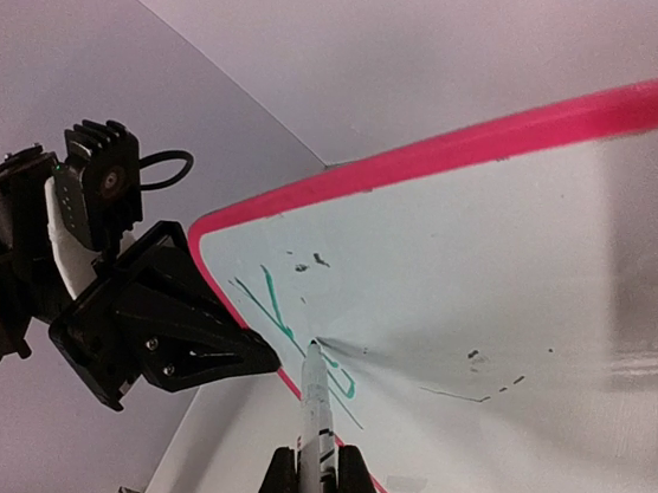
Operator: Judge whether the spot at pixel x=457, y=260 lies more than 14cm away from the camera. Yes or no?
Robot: No
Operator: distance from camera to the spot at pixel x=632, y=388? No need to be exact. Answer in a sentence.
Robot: It's 7cm away.
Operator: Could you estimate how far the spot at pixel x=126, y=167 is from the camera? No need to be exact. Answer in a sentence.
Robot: I'd estimate 16cm.
